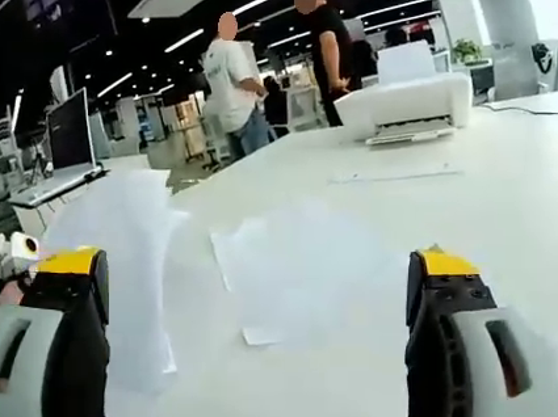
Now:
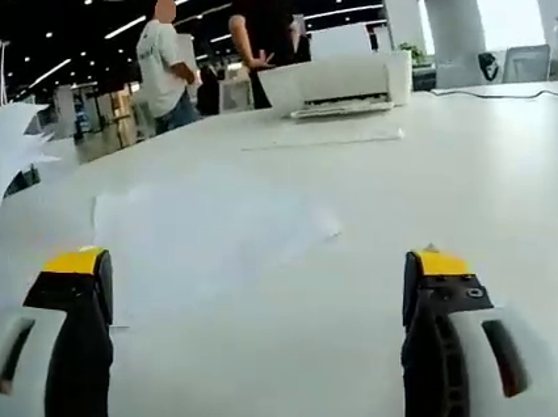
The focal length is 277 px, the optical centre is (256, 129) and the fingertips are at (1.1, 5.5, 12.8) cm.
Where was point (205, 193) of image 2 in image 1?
[305, 233]
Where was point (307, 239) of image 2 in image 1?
[390, 275]
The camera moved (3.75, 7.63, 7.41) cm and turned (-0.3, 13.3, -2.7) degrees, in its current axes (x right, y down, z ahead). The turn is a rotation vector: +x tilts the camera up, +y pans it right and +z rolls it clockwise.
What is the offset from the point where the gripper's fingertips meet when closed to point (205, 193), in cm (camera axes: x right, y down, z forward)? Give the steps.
Match in image 1: (305, 233)
Lens distortion: too large to triangulate
Estimated depth ≈ 33.3 cm
Right of the camera ≈ -6.4 cm
Down from the camera ≈ 7.9 cm
Offset = (right, down, depth) − fingertips = (-6.4, 7.9, 33.3) − (1.1, 5.5, 12.8) = (-7.5, 2.4, 20.5) cm
Between the fingers? no
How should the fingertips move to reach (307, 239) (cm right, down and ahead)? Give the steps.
Match in image 1: (390, 275)
Lens distortion: too large to triangulate
Estimated depth ≈ 19.8 cm
Right of the camera ≈ 3.9 cm
Down from the camera ≈ 8.4 cm
Offset = (right, down, depth) − fingertips = (3.9, 8.4, 19.8) − (1.1, 5.5, 12.8) = (2.8, 2.9, 7.0) cm
Between the fingers? no
